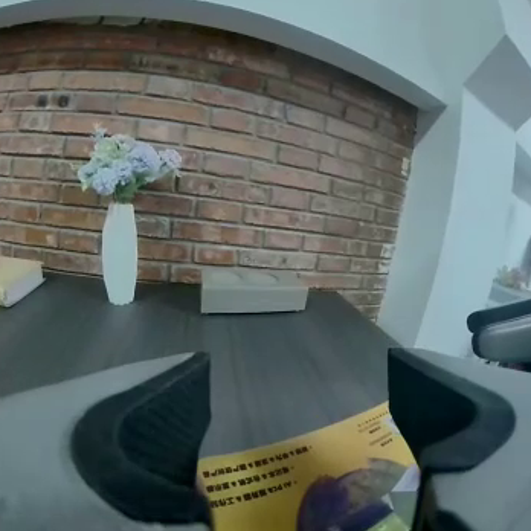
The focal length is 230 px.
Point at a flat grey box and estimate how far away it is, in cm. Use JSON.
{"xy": [254, 298], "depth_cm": 49.0}
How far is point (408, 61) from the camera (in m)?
0.517
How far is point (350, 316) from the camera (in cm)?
57.2
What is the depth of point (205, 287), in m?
0.443
